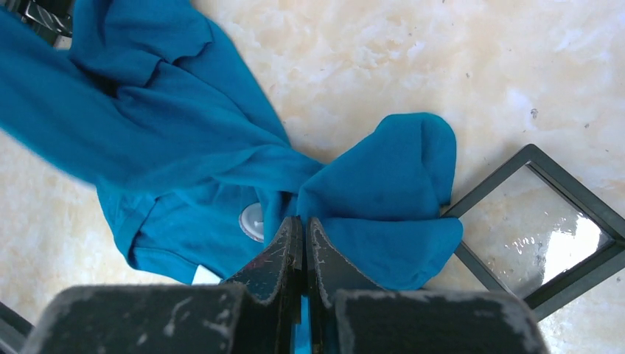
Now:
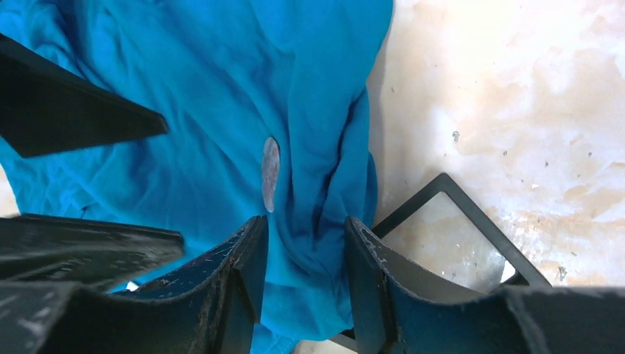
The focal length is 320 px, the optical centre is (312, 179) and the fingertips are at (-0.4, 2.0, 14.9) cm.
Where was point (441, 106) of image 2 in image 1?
[517, 87]
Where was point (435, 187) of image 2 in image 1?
[522, 157]
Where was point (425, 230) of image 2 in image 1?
[508, 203]
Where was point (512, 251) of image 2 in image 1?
[608, 212]
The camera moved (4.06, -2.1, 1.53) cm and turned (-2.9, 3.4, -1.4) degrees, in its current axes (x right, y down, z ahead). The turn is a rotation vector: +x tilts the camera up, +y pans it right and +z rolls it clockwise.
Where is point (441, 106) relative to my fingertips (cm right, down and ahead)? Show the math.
Match in image 1: (517, 87)
Lens distortion: small
Without the rotation = (517, 87) rotated by (2.9, -3.4, 1.4) degrees = (496, 78)
Shift in x = 496 − 441 = 55 px
Pixels from centre = 496 − 312 = 184 px
Depth = (focal length × move right − pixels from centre × move ahead) ÷ shift = (320 × 4.06 − 184 × 1.53) ÷ 55 = (1299.2 − 281.52) ÷ 55 = 1017.68 ÷ 55 = 18.5 cm
Right of the camera = (x − centre x) × depth ÷ focal length = (441 − 312) × 18.5 ÷ 320 = 7.5 cm
Down from the camera = (y − centre y) × depth ÷ focal length = (106 − 179) × 18.5 ÷ 320 = -4.2 cm
Offset = (right, down, depth) − fingertips = (7.5, -4.2, 18.5) − (-0.4, 2.0, 14.9) = (7.9, -6.2, 3.6) cm
Between the fingers? no
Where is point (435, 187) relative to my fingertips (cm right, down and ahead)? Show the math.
Match in image 1: (522, 157)
Lens distortion: small
Without the rotation = (522, 157) rotated by (2.9, -3.4, 1.4) degrees = (497, 147)
Shift in x = 497 − 435 = 62 px
Pixels from centre = 497 − 312 = 185 px
Depth = (focal length × move right − pixels from centre × move ahead) ÷ shift = (320 × 4.06 − 185 × 1.53) ÷ 62 = (1299.2 − 283.05) ÷ 62 = 1016.15 ÷ 62 = 16.4 cm
Right of the camera = (x − centre x) × depth ÷ focal length = (435 − 312) × 16.4 ÷ 320 = 6.3 cm
Down from the camera = (y − centre y) × depth ÷ focal length = (187 − 179) × 16.4 ÷ 320 = 0.4 cm
Offset = (right, down, depth) − fingertips = (6.3, 0.4, 16.4) − (-0.4, 2.0, 14.9) = (6.7, -1.6, 1.5) cm
Between the fingers? no
